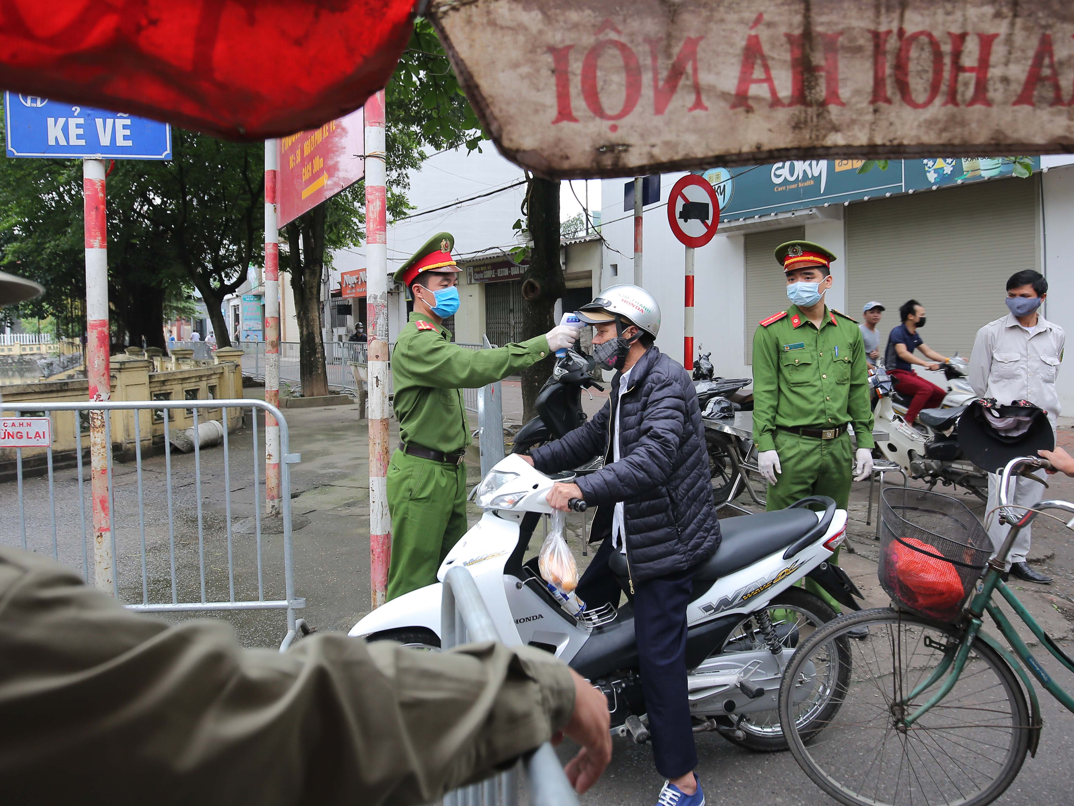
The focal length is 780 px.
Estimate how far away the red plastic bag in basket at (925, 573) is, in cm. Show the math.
Opposite edges: (929, 544), (929, 615)
Actual size ~ 23.7 cm
Size in the image = 615 - 544 = 71 px
Distance = focal length * actual size / size in the image = 780 * 23.7 / 71 = 260.4 cm
